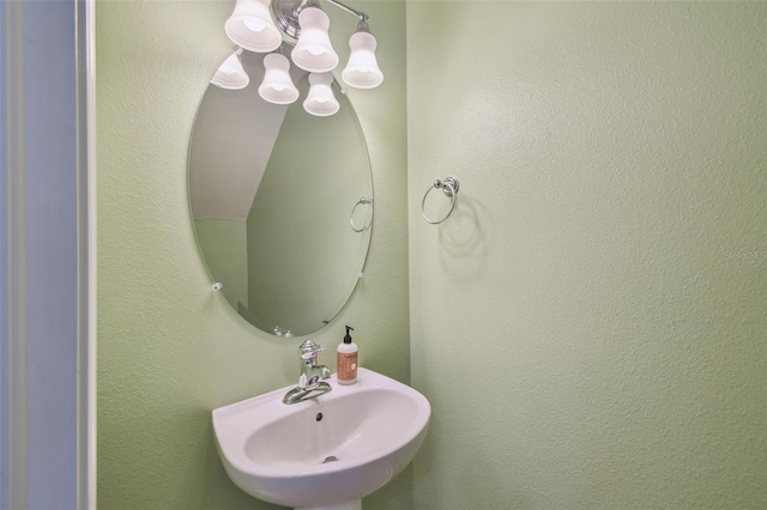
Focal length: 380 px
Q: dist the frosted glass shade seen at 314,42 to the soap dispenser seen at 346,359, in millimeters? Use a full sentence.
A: distance from the frosted glass shade seen at 314,42 to the soap dispenser seen at 346,359 is roughly 855 mm
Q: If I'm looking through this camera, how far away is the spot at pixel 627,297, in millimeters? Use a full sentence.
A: The distance between the lens and the spot at pixel 627,297 is 823 mm.
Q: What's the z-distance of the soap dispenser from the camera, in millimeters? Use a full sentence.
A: In camera coordinates, the soap dispenser has a depth of 1093 mm.
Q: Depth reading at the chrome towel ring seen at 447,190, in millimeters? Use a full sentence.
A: Measured from the camera, the chrome towel ring seen at 447,190 is 1166 mm away.
